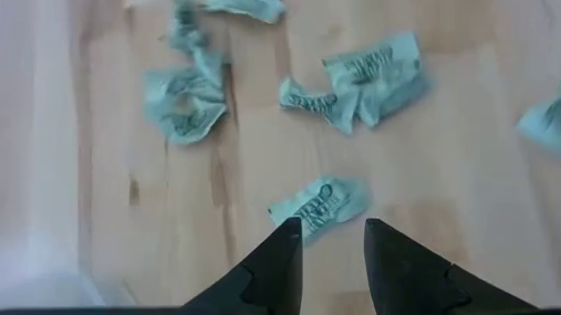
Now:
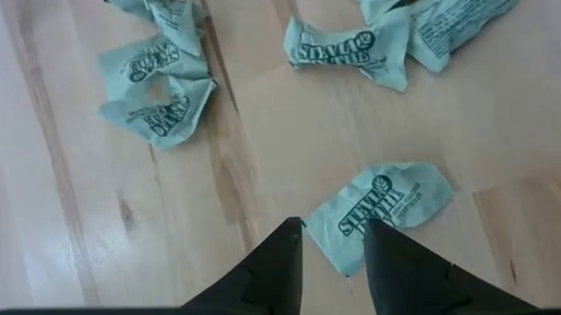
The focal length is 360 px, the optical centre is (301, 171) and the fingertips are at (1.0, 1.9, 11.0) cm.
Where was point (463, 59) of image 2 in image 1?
[387, 122]
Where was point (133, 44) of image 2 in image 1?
[173, 70]
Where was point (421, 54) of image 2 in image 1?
[363, 115]
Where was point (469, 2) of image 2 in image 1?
[393, 91]
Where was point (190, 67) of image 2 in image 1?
[211, 94]
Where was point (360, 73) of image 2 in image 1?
[324, 119]
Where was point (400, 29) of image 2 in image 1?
[352, 97]
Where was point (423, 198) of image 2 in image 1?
[351, 203]
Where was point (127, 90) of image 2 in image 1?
[162, 99]
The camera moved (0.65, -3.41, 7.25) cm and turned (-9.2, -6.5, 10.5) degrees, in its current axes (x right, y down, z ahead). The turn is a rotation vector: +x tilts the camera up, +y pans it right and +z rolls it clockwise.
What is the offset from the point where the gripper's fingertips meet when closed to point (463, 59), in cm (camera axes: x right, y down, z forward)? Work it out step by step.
Same point in image 1: (387, 122)
Lens distortion: small
Corrected for the turn = (387, 122) rotated by (9.2, 6.5, -10.5) degrees = (419, 39)
Parallax in x = 419 - 463 = -44 px
Pixels from centre = 419 - 301 = 118 px
Depth = (focal length · move right - pixels from centre · move ahead) / parallax = (360 · 0.65 - 118 · 7.25) / (-44) = (234 - 855.5) / (-44) = -621.5 / (-44) = 14.1 cm
Right of the camera = (x - centre x) · depth / focal length = (463 - 301) · 14.1 / 360 = 6.3 cm
Down from the camera = (y - centre y) · depth / focal length = (59 - 171) · 14.1 / 360 = -4.4 cm
Offset = (right, down, depth) - fingertips = (6.3, -4.4, 14.1) - (1.0, 1.9, 11.0) = (5.3, -6.3, 3.1) cm
If I closed now, would that point be between the fingertips? no
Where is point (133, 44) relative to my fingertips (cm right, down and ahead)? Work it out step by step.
Same point in image 1: (173, 70)
Lens distortion: small
Corrected for the turn = (173, 70) rotated by (9.2, 6.5, -10.5) degrees = (190, 32)
Parallax in x = 190 - 133 = 57 px
Pixels from centre = 190 - 301 = -111 px
Depth = (focal length · move right - pixels from centre · move ahead) / parallax = (360 · 0.65 - (-111) · 7.25) / 57 = (234 - (-804.75)) / 57 = 1038.75 / 57 = 18.2 cm
Right of the camera = (x - centre x) · depth / focal length = (133 - 301) · 18.2 / 360 = -8.5 cm
Down from the camera = (y - centre y) · depth / focal length = (44 - 171) · 18.2 / 360 = -6.4 cm
Offset = (right, down, depth) - fingertips = (-8.5, -6.4, 18.2) - (1.0, 1.9, 11.0) = (-9.5, -8.3, 7.2) cm
If I closed now, would that point be between the fingertips? no
